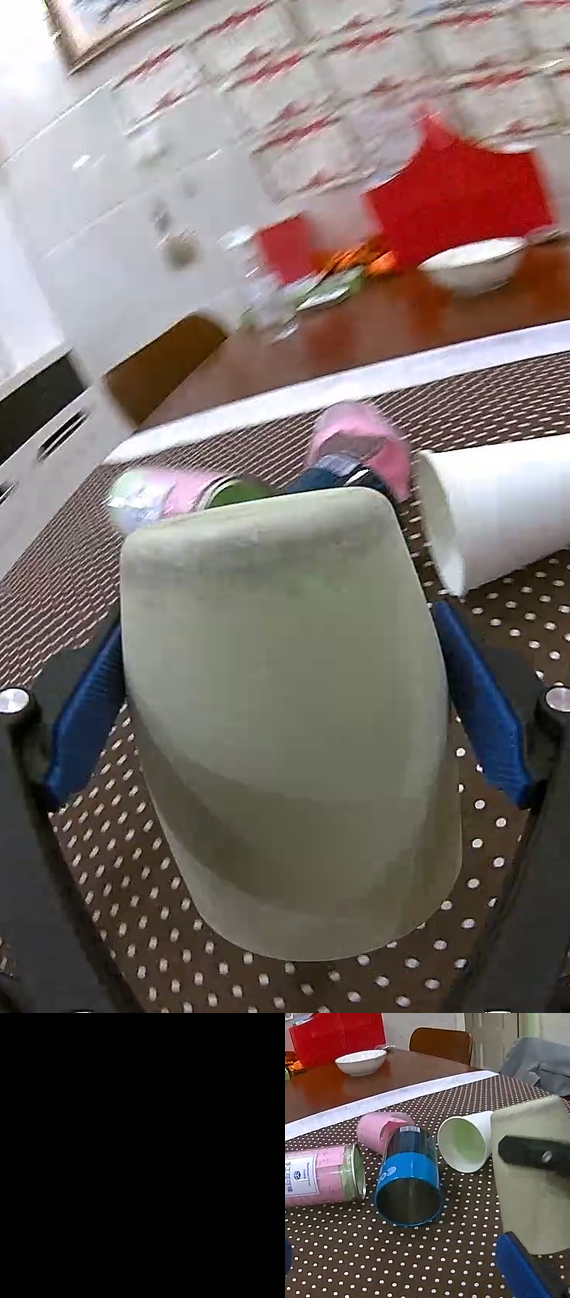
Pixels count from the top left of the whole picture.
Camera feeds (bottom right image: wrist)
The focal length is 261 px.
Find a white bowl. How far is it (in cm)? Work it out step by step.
Location: (360, 1062)
Edges: (338, 1067), (385, 1059)
Apparent span = √((385 - 338)² + (1067 - 1059)²) = 48 px
True span ≈ 15.1 cm
Distance = focal length · true span / apparent span = 261 · 15.1 / 48 = 82.1 cm
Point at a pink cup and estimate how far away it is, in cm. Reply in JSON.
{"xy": [380, 1130], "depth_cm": 35.0}
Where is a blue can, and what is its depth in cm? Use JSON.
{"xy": [409, 1181], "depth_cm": 24.4}
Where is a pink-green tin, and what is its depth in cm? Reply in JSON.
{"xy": [310, 1177], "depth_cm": 27.9}
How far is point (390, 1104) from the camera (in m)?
0.56
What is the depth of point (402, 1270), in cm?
23.1
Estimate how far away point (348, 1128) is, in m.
0.49
